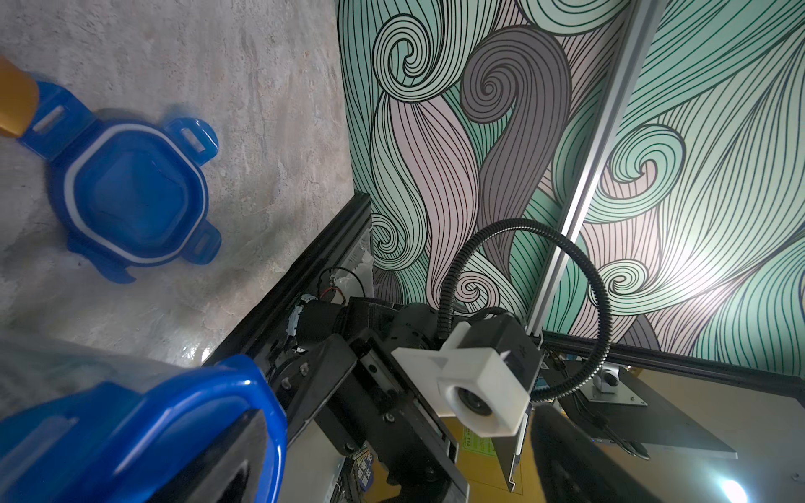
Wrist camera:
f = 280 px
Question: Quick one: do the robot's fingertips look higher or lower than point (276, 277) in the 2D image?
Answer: lower

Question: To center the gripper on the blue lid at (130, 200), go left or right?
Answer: left

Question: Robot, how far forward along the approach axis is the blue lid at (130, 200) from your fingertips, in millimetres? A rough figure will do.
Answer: 110 mm

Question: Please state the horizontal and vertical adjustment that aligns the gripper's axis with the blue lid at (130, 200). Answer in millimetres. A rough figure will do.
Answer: 167 mm to the left, 38 mm up

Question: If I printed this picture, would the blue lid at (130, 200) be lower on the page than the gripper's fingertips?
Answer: no

